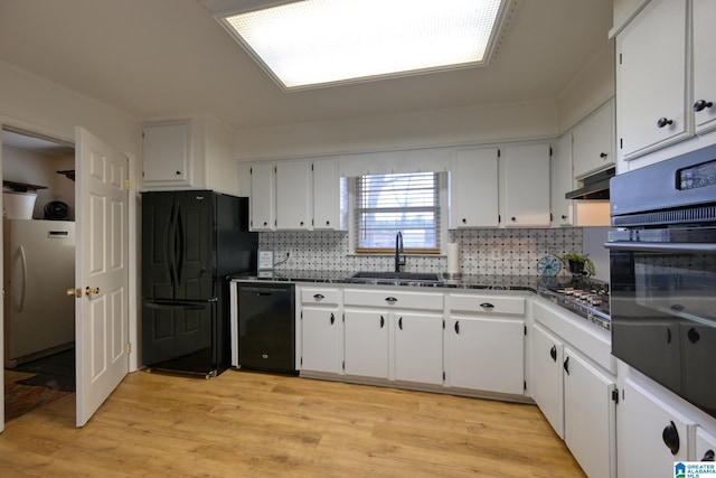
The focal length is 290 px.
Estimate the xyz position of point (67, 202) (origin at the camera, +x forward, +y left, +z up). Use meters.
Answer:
(3.80, 3.77, 0.48)

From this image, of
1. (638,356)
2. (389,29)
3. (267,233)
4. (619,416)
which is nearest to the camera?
(638,356)

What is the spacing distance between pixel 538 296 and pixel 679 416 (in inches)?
47.9

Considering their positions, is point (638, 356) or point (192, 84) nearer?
point (638, 356)

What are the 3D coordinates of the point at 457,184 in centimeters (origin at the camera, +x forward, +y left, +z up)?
(266, -90, 50)

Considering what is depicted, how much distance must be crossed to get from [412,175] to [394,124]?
0.53 m

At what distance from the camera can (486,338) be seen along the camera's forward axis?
7.42ft

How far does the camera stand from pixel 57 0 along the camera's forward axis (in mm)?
1433

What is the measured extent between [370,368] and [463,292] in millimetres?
1012

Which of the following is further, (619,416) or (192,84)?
(192,84)

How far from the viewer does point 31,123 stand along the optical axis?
81.2 inches

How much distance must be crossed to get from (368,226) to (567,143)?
6.06 feet

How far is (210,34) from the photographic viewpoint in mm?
1673

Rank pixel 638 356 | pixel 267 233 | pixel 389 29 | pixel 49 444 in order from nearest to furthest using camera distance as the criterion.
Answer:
pixel 638 356 → pixel 389 29 → pixel 49 444 → pixel 267 233

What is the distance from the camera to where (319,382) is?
2.60 meters

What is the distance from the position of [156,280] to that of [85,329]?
79cm

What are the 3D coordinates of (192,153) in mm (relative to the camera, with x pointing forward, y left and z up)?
(2740, 1545, 796)

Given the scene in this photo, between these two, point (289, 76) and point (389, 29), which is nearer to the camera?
point (389, 29)

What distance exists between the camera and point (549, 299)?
6.13 feet

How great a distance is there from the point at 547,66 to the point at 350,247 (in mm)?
2203

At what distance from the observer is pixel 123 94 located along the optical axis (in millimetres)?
2387

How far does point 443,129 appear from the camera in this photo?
2709mm

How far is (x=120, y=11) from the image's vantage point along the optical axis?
4.96ft
